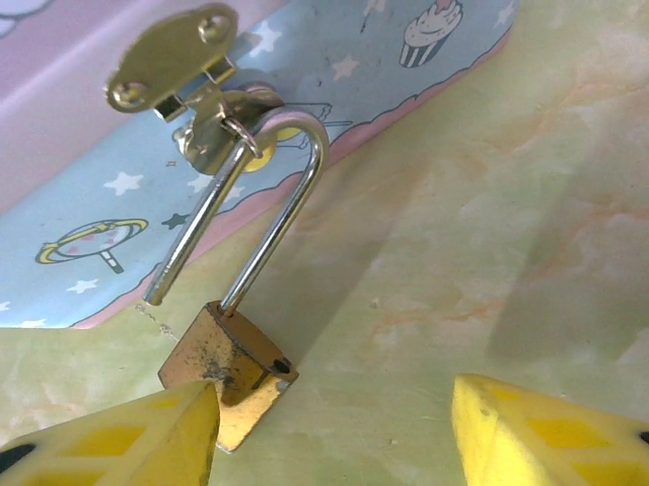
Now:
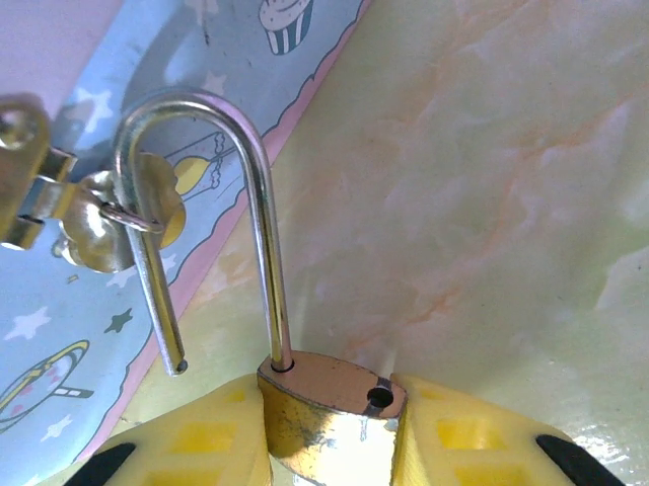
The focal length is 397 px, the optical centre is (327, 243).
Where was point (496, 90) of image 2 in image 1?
[589, 151]
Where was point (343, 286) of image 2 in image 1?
[398, 267]
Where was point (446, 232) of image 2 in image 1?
[506, 252]
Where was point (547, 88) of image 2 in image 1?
[633, 164]
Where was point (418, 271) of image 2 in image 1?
[470, 277]
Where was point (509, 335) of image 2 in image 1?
[533, 359]
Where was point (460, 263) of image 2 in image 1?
[510, 283]
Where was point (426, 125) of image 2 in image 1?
[519, 158]
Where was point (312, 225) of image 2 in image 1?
[390, 207]
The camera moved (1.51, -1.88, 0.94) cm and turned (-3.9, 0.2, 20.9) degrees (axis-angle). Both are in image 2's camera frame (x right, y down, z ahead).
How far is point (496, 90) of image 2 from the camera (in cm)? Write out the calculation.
Same point in image 1: (589, 151)
Lens distortion: small
Corrected for the turn = (589, 151) rotated by (3.9, -0.2, -20.9) degrees = (538, 33)
Shift in y = 33 − 90 = -57 px
Pixels from centre = 33 − 243 = -210 px
Depth = (focal length × move down − pixels from centre × move ahead) ÷ shift = (397 × (-1.88) − (-210) × 0.94) ÷ (-57) = (-746.36 − (-197.4)) ÷ (-57) = -548.96 ÷ (-57) = 9.6 cm
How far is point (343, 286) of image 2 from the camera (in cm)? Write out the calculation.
Same point in image 1: (398, 267)
Lens distortion: small
Corrected for the turn = (398, 267) rotated by (3.9, -0.2, -20.9) degrees = (396, 214)
Shift in y = 214 − 286 = -72 px
Pixels from centre = 214 − 243 = -29 px
Depth = (focal length × move down − pixels from centre × move ahead) ÷ shift = (397 × (-1.88) − (-29) × 0.94) ÷ (-72) = (-746.36 − (-27.26)) ÷ (-72) = -719.1 ÷ (-72) = 10.0 cm
